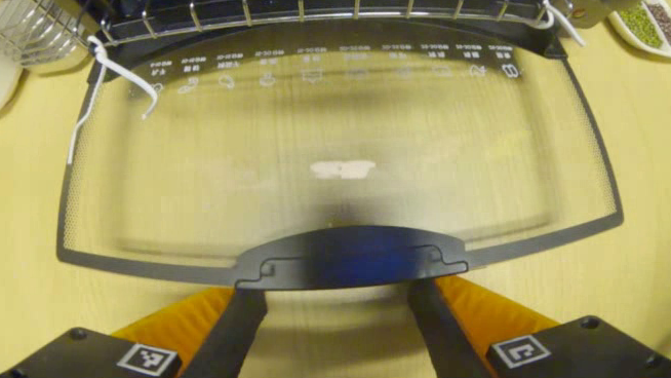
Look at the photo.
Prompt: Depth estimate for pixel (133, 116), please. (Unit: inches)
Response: 7.0 inches

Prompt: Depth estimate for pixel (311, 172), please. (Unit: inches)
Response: 6.9 inches

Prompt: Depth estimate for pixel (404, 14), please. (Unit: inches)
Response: 5.3 inches

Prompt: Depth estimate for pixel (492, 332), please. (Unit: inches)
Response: 3.6 inches

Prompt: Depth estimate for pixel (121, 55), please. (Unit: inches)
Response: 5.8 inches

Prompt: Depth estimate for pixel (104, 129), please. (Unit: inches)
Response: 6.9 inches

